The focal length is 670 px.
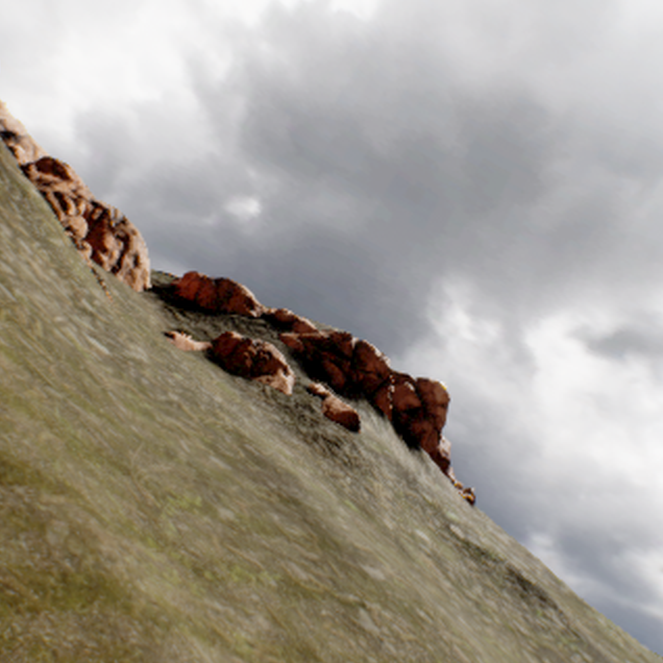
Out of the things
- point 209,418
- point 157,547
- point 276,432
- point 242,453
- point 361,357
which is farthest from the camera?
point 361,357

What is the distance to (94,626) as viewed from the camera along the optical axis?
11.5m

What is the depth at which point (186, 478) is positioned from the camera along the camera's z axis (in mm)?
22243

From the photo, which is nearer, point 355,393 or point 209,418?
point 209,418

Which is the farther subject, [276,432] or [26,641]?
[276,432]

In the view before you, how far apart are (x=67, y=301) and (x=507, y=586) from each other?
95.7 feet

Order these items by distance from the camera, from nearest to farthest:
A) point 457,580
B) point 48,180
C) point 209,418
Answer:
point 209,418 < point 457,580 < point 48,180

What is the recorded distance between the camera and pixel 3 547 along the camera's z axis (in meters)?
11.9

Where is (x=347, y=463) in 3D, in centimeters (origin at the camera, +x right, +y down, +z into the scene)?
(108, 806, 4127)

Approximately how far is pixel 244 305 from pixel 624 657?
39.7 meters

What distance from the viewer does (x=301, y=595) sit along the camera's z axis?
19.2 metres

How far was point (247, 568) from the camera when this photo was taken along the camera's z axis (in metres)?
18.8

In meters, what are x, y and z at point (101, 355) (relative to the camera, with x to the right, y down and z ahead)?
(-9.65, 0.97, 28.80)

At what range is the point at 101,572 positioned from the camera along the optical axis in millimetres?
12885

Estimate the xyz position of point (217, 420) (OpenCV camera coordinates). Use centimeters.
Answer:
(-535, 420, 3253)

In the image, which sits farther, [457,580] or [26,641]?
[457,580]

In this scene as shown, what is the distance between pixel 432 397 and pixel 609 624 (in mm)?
24692

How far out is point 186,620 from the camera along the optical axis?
13.8 m

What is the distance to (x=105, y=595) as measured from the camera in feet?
40.5

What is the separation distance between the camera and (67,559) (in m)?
12.7

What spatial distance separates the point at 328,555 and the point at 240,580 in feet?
20.3

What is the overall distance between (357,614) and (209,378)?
2378 cm

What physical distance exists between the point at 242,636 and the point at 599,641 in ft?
123
